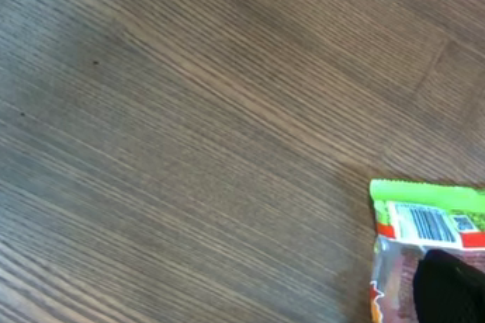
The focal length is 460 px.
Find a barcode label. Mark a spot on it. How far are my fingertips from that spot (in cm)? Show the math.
Where the fingertips would meet: at (186, 276), depth ≈ 9.5 cm
Barcode label: at (422, 223), depth ≈ 25.4 cm
Forward = object depth − fingertip depth = 25.4 − 9.5 = 15.9 cm
Right of the fingertips ≈ 13.0 cm
Down from the fingertips ≈ 2.7 cm
Straight-line distance = √(forward² + right² + down²) = √(15.9² + 13.0² + 2.7²) = 20.7 cm
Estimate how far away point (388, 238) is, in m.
0.25
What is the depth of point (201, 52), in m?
0.25
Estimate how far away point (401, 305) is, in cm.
25.6
